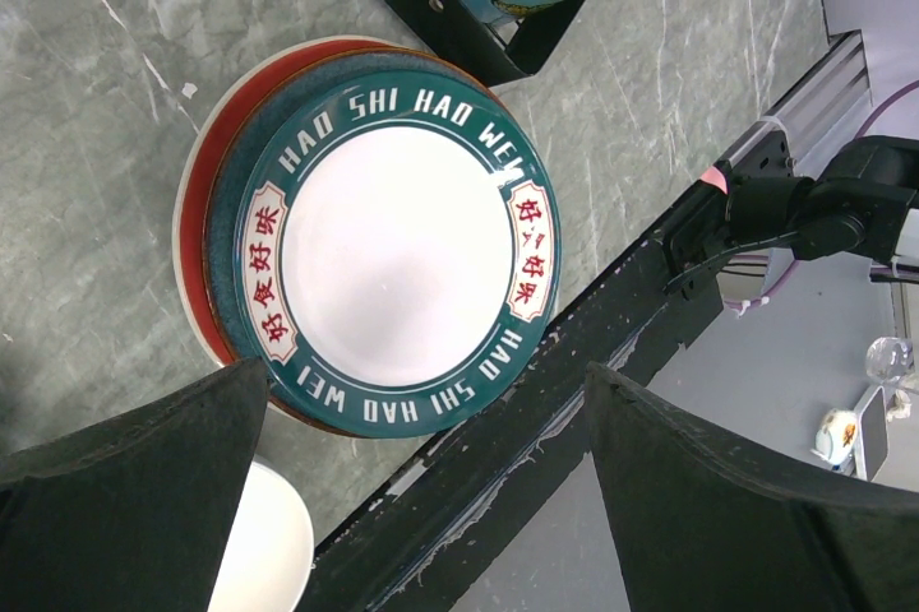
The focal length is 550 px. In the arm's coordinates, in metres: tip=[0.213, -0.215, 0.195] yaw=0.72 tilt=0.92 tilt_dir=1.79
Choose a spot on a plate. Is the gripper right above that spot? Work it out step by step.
Plate: at (396, 270)
Spot straight below the gripper: (274, 314)
Gap right in the picture ≈ 0.073 m
Gap up in the picture ≈ 0.020 m
Picture right, in the arm's axes = (cos(yaw), sin(yaw)) = (cos(0.72), sin(0.72)) = (0.752, 0.659)
Picture up, in the arm's axes = (-sin(yaw), cos(yaw)) = (-0.659, 0.752)
Move = gap right · picture right + gap up · picture up = 0.073 · (0.752, 0.659) + 0.020 · (-0.659, 0.752) = (0.042, 0.063) m
Goal = tip + move = (0.213, -0.215) + (0.042, 0.063) = (0.255, -0.152) m
Distance to move = √(0.042² + 0.063²) = 0.076 m
Lined up (within 0.02 m)? 0.076 ≥ 0.02, so no
